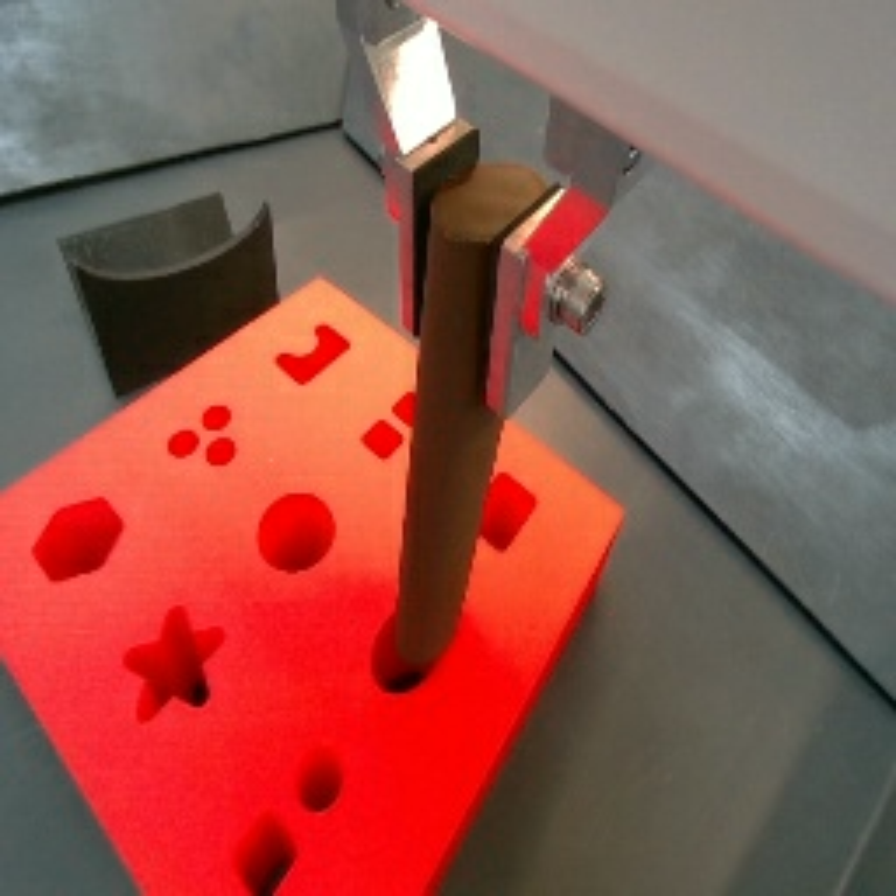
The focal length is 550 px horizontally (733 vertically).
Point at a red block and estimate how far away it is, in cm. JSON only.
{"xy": [194, 638], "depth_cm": 22.7}
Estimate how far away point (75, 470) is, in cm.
26.2
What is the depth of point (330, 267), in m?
0.464
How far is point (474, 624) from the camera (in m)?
0.239
